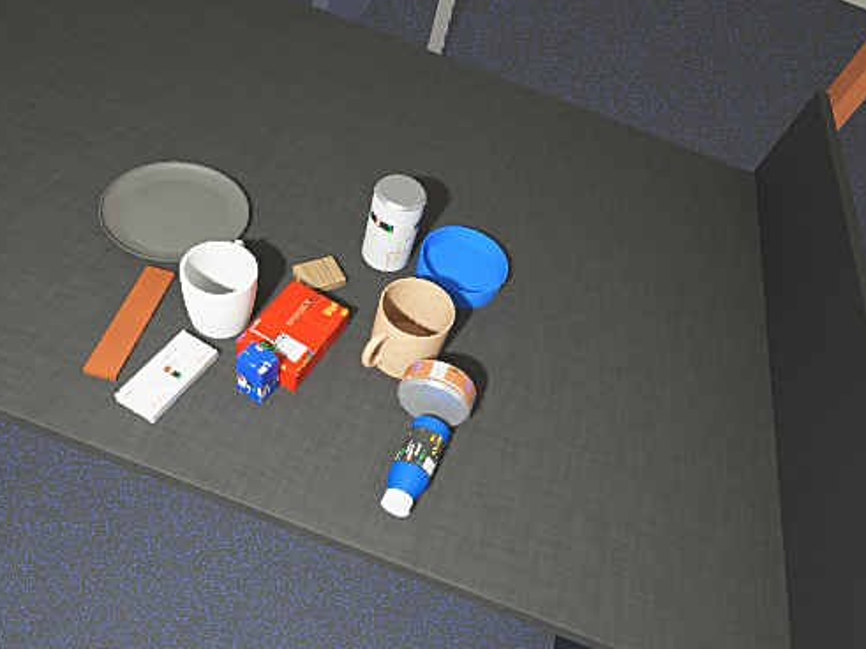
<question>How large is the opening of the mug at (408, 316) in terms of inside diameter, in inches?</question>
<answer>about 3.3 inches</answer>
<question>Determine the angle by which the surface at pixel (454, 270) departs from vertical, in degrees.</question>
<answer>about 90 deg</answer>
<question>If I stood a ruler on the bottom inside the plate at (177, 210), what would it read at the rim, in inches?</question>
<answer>about 0.5 inches</answer>
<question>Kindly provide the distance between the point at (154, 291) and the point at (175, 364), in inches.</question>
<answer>about 4.4 inches</answer>
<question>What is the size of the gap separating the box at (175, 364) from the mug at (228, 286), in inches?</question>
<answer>about 0.5 inches</answer>
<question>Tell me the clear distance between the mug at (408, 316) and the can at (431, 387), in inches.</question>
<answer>about 0.5 inches</answer>
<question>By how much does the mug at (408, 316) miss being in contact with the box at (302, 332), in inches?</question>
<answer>about 1.3 inches</answer>
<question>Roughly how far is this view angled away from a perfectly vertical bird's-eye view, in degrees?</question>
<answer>about 39 deg</answer>
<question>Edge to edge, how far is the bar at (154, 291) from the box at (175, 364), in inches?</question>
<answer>about 0.7 inches</answer>
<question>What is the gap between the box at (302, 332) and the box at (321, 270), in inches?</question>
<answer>about 0.5 inches</answer>
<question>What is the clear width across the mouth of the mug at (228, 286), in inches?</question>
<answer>about 2.9 inches</answer>
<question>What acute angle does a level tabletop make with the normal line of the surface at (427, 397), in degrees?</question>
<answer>about 0 deg</answer>
